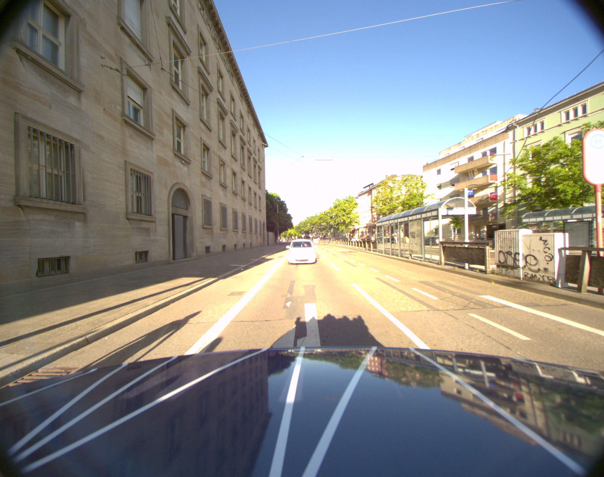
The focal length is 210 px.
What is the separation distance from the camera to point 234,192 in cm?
2241

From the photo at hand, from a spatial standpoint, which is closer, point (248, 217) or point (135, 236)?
point (135, 236)

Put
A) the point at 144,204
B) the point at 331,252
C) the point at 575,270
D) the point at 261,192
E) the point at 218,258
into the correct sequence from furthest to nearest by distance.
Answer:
the point at 261,192, the point at 331,252, the point at 218,258, the point at 144,204, the point at 575,270

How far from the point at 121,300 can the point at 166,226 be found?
6783 mm

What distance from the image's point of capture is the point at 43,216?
607 cm

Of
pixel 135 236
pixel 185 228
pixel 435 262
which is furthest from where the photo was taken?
pixel 185 228

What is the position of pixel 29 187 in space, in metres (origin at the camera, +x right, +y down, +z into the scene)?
(-7.40, -1.45, 5.74)

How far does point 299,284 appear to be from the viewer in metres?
7.66

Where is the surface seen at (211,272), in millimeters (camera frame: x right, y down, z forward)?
(-4370, 1520, 10087)

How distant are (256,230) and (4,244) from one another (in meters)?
27.4

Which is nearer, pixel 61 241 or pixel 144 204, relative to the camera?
pixel 61 241

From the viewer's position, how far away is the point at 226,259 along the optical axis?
52.8 feet

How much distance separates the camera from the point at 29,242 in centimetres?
573

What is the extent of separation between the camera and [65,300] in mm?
5574

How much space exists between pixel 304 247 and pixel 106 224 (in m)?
10.0

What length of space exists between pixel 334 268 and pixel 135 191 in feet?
32.6

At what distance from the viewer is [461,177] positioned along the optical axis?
35262 millimetres

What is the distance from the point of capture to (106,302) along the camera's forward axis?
214 inches

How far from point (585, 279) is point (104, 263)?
13950 mm

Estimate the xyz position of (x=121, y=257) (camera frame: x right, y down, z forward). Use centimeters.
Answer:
(-740, 67, 863)

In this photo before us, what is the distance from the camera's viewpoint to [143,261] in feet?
32.7

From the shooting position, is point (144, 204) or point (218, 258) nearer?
point (144, 204)

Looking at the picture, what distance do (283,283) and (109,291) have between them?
5.43 meters
